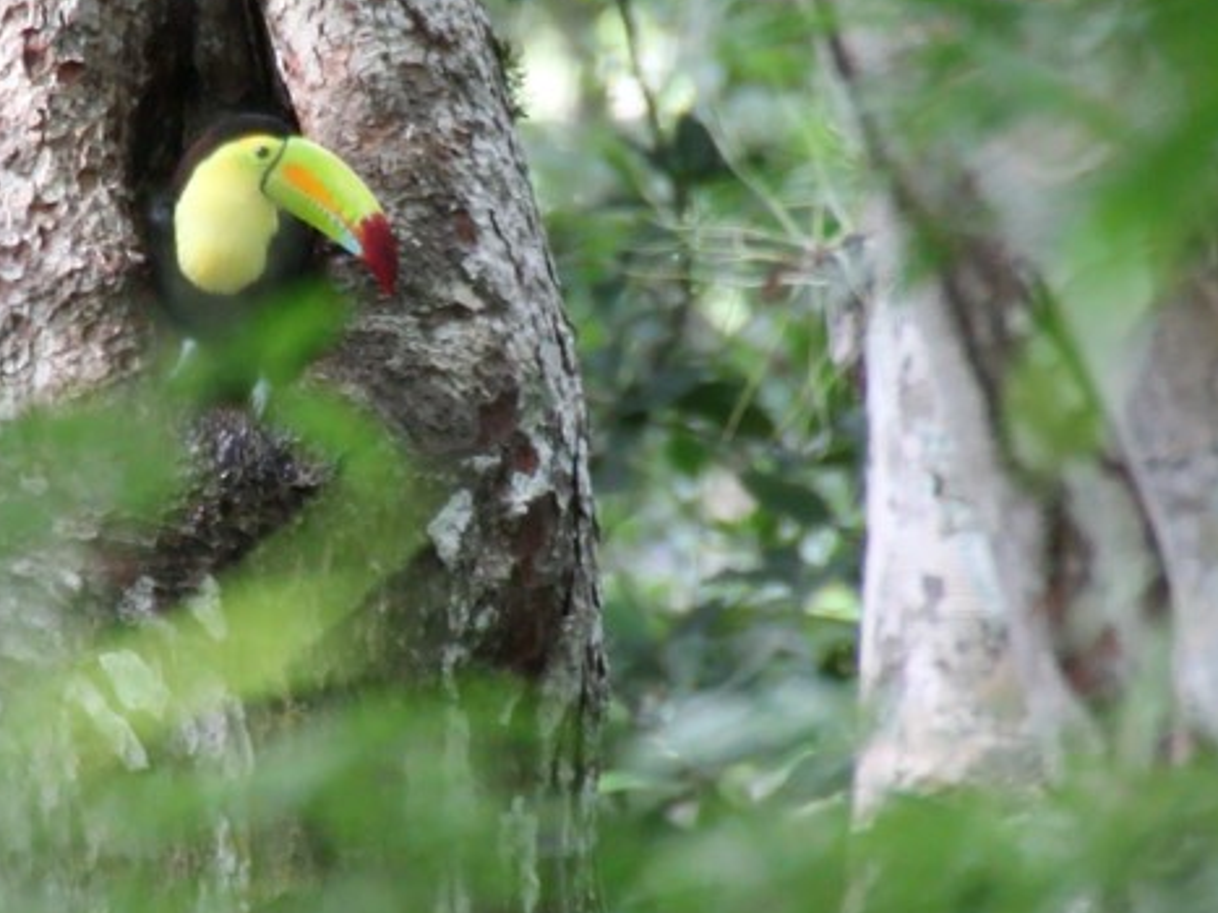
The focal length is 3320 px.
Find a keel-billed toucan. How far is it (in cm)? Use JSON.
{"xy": [259, 228], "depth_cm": 246.6}
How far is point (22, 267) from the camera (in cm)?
233.6
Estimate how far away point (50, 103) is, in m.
2.385
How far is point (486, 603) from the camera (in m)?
2.330
